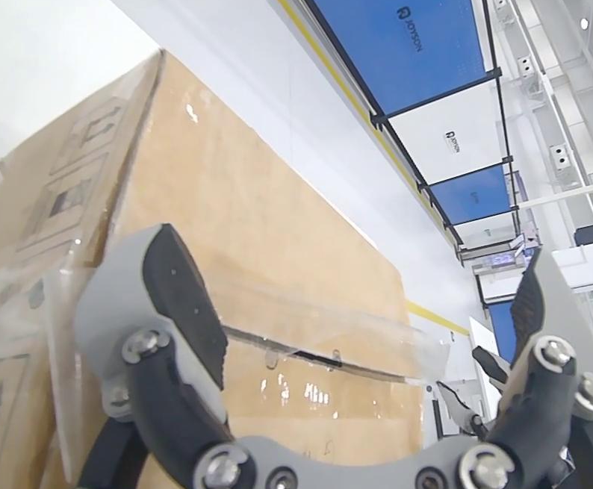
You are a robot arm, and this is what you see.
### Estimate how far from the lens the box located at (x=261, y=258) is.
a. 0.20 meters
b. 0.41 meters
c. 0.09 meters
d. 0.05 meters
a

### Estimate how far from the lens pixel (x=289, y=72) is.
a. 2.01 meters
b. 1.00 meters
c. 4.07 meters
a

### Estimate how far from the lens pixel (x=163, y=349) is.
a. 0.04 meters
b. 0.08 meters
b

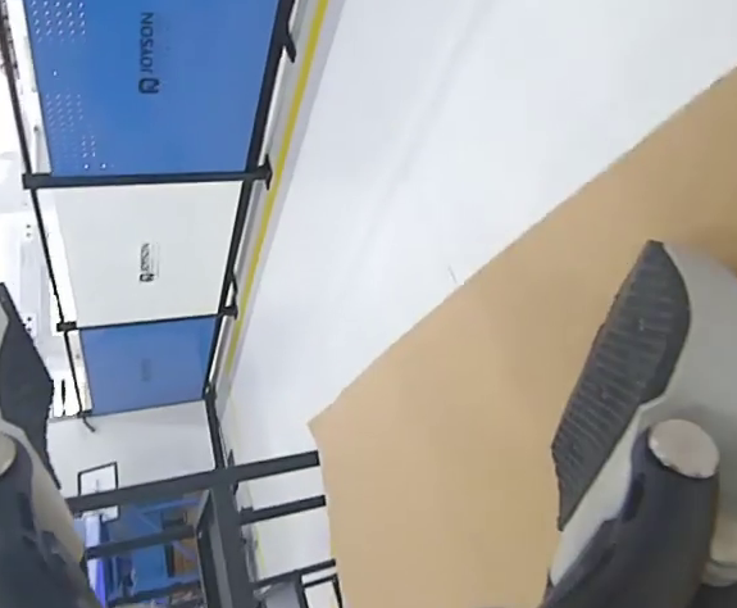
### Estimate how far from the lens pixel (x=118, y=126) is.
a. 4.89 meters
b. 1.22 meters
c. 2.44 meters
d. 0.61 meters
c

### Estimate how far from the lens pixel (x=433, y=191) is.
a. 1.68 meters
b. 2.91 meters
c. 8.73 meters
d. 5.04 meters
a

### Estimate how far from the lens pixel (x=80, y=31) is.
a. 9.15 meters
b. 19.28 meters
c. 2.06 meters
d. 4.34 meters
c

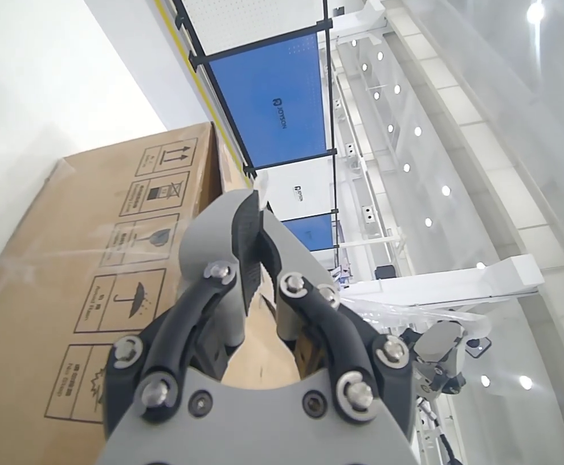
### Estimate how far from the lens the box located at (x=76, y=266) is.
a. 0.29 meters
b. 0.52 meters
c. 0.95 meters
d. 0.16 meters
d

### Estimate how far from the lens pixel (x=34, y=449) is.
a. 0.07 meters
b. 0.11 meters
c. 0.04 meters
b

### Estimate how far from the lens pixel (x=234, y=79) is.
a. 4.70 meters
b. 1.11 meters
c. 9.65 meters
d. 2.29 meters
d

